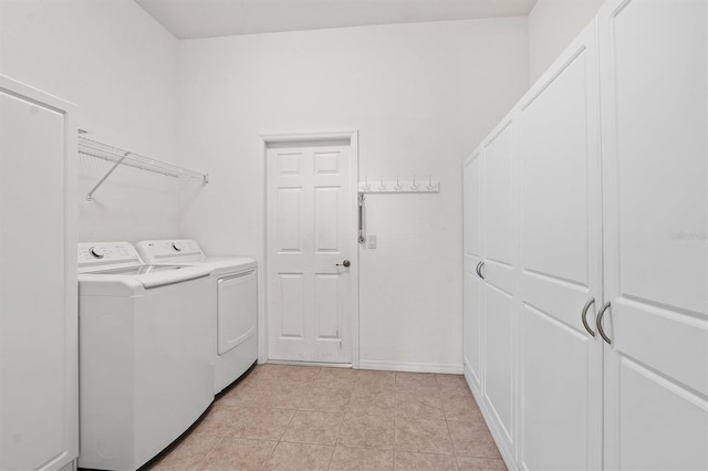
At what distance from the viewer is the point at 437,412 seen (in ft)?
6.66

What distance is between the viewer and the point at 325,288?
9.25ft

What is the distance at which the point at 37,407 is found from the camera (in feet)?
4.10

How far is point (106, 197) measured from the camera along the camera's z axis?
2.21m

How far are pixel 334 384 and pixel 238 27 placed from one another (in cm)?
314

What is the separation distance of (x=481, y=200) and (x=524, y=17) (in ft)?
5.83

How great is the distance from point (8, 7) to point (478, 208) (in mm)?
2890

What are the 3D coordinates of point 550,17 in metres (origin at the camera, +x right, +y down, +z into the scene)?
(1.38, -1.54, 2.18)

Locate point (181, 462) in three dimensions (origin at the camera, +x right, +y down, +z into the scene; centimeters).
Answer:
(-88, 116, 158)

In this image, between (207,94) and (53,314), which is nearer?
(53,314)

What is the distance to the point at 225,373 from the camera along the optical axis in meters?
2.24

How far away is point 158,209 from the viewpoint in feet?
8.79

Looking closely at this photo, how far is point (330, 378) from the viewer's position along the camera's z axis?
2.54 m

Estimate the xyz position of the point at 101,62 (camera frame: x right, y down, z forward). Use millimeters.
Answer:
(-1779, -1218, 2180)

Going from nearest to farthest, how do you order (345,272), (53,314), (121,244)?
(53,314)
(121,244)
(345,272)

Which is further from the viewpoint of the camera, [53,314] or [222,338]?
[222,338]

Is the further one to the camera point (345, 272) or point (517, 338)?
point (345, 272)

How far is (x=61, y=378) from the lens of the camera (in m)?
1.35

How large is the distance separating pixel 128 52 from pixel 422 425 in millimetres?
3408

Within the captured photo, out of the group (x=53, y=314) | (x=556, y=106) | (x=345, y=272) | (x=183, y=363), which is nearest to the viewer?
(x=556, y=106)

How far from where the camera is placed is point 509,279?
4.87 feet

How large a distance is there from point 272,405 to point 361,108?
2420 mm

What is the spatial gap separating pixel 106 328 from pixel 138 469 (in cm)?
71
